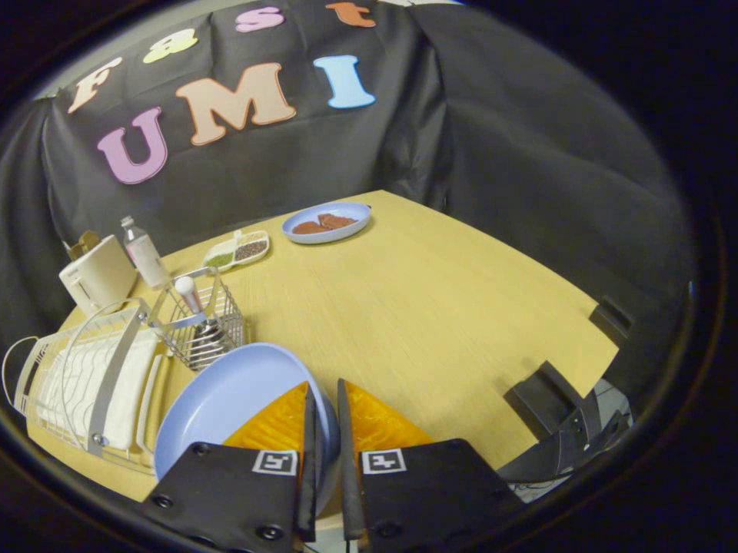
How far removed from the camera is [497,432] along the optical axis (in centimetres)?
15.2

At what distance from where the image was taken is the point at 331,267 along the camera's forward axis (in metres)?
0.416

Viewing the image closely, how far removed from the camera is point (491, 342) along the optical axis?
0.795ft

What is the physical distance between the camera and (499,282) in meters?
0.329

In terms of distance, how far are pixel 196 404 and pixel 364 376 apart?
0.172m

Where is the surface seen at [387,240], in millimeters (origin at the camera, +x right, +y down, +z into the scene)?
(36, -80, 480)

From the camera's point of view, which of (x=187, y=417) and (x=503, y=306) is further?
(x=503, y=306)

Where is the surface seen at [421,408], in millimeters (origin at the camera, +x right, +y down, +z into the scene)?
(52, 131, 191)

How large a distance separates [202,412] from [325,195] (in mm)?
832

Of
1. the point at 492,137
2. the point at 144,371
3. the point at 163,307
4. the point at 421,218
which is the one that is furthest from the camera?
the point at 492,137

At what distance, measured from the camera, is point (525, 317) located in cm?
26.4

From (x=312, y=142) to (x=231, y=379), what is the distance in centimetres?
84.0

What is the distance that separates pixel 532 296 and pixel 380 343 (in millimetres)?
222

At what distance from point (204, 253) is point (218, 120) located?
548 millimetres

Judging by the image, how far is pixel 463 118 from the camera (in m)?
0.757

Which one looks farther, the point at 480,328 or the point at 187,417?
the point at 480,328

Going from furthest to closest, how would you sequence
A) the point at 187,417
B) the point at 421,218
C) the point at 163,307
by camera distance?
the point at 421,218, the point at 163,307, the point at 187,417

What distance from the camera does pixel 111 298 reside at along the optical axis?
34.5 centimetres

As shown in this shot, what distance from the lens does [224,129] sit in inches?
23.65

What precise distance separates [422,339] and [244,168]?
813 millimetres

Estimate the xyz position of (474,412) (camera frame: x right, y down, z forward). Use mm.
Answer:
(100, 133, 177)

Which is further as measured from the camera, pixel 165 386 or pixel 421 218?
pixel 421 218

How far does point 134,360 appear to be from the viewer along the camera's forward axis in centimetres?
21.7
